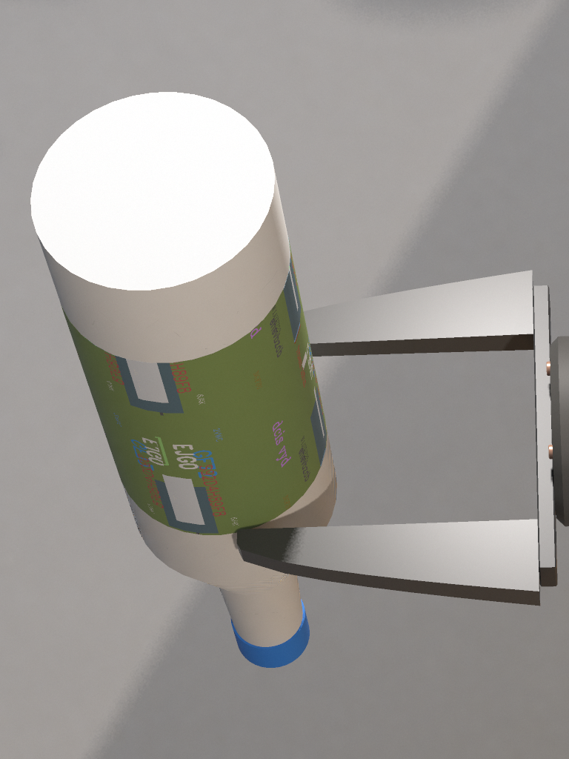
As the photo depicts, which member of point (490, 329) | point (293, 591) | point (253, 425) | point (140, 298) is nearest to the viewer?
point (140, 298)

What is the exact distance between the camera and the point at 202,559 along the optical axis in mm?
903

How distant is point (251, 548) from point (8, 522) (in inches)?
48.26

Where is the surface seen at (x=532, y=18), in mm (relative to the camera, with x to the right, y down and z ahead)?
(205, -298, 2102)

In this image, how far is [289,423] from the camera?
852 mm

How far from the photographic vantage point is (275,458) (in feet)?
2.82

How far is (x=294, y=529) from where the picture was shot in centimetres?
87.8

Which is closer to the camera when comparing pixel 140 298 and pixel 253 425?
pixel 140 298

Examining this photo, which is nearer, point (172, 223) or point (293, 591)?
point (172, 223)

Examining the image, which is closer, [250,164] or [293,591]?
[250,164]

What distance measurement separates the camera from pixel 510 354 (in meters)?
2.09

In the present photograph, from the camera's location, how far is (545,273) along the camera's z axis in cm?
209.0

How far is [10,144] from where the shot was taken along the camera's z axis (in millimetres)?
2100

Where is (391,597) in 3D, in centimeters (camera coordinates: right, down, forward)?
(8.7, 17.8, 207.6)

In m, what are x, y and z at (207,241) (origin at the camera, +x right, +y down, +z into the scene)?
(-0.023, -0.042, 0.767)

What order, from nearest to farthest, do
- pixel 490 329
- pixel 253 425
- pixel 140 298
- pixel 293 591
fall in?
1. pixel 140 298
2. pixel 253 425
3. pixel 490 329
4. pixel 293 591

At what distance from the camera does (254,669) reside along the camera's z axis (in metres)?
2.07

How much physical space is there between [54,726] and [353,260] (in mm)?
453

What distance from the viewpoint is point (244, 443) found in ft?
2.76

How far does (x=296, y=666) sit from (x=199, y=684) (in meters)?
0.08

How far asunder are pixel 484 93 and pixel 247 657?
1144 millimetres

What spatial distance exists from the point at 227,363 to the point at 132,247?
0.180 ft

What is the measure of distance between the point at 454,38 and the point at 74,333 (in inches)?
52.51
